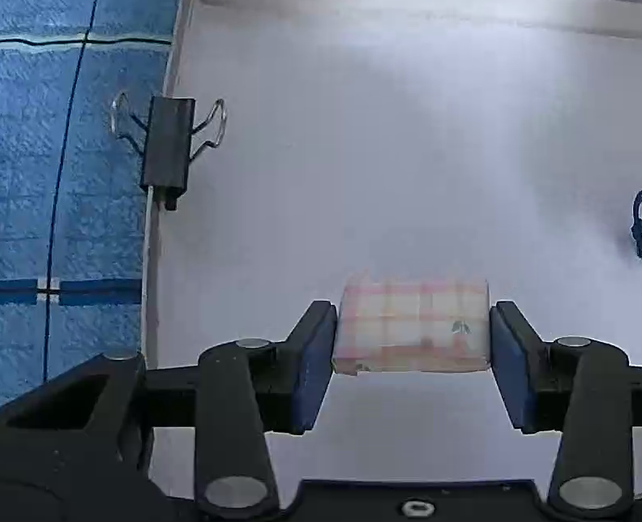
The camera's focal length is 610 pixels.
closer one (the surface at (302, 407), the surface at (622, 99)):
The surface at (302, 407)
farther of the surface at (414, 373) and the surface at (416, 47):
The surface at (416, 47)
lens-to-surface at (124, 126) distance:
22.4 cm
nearer to lens (the surface at (151, 256) / the surface at (70, 57)):
The surface at (151, 256)
3D dist the surface at (151, 256) to the surface at (302, 407):
10.2 cm
3D dist the surface at (414, 373) to the surface at (622, 99):
16.4 cm
line length the surface at (124, 126) to the surface at (70, 57):
4.5 cm
